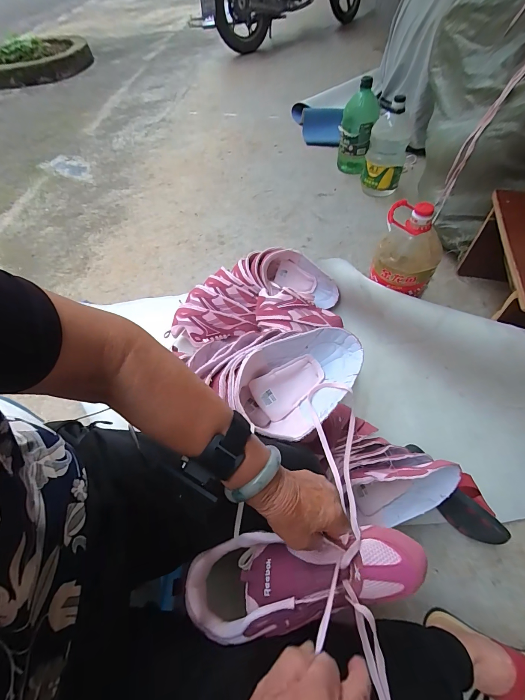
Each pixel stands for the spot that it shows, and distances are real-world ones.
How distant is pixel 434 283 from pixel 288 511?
99.5 cm

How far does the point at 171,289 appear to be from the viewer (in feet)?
3.611

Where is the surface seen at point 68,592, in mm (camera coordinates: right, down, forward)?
(-152, 190, 238)

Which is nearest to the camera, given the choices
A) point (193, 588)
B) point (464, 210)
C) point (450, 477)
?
point (193, 588)

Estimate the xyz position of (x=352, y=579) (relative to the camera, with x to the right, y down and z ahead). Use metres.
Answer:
(0.096, 0.245, 0.324)

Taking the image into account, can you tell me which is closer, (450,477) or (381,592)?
(381,592)

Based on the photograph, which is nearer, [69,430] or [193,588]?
[193,588]

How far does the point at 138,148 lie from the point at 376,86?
1.420m

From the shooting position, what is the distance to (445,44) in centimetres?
101.4

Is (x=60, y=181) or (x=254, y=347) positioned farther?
(x=60, y=181)

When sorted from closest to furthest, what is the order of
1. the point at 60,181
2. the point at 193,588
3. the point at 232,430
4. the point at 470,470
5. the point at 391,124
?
the point at 232,430 → the point at 193,588 → the point at 470,470 → the point at 391,124 → the point at 60,181

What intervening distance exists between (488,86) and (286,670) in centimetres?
133.5

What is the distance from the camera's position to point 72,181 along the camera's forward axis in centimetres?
157.3

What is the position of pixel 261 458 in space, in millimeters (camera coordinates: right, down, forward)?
(-1, 103, 287)

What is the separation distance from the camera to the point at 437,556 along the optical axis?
0.618 metres

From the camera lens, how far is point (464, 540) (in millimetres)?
630

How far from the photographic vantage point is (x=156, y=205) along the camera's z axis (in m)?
1.403

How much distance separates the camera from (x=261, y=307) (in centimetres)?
83.9

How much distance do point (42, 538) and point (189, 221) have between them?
1346 millimetres

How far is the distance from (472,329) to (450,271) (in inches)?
17.01

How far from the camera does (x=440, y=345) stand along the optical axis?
76.7 centimetres

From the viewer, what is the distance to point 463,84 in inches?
36.58

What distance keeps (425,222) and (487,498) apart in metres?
0.615
